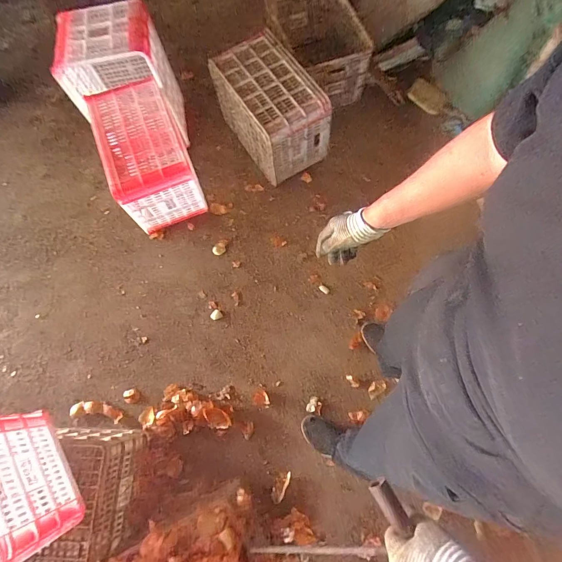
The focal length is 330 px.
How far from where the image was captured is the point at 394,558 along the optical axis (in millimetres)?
400

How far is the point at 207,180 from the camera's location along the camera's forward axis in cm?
165.2

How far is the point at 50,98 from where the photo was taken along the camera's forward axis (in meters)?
1.74

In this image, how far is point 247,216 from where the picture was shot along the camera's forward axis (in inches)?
61.40

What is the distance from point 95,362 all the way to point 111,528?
1.956 feet

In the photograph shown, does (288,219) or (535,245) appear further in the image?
(288,219)

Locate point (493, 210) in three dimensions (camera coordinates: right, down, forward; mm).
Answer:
(197, -65, 308)

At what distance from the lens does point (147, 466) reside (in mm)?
1177

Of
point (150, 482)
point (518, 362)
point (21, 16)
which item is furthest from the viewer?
point (21, 16)

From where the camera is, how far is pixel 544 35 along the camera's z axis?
1297 millimetres

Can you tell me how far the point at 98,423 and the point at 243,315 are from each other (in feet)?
2.29

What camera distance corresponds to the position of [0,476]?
789 mm

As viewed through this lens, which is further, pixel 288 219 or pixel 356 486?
pixel 288 219

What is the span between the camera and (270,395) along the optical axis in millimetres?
1291

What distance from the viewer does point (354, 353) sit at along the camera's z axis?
1336 mm

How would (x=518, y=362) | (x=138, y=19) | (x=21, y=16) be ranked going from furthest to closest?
(x=21, y=16) > (x=138, y=19) > (x=518, y=362)

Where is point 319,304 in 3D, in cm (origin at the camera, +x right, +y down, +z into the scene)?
(16.8, 10.3, 142.6)

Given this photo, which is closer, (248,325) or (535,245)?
(535,245)

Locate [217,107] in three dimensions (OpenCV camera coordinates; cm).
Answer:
(-31.9, -86.5, 165.4)

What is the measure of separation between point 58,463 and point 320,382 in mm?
890

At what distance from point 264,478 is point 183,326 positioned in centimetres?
66.7

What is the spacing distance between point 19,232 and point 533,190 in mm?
1931

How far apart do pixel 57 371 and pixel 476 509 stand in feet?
4.94
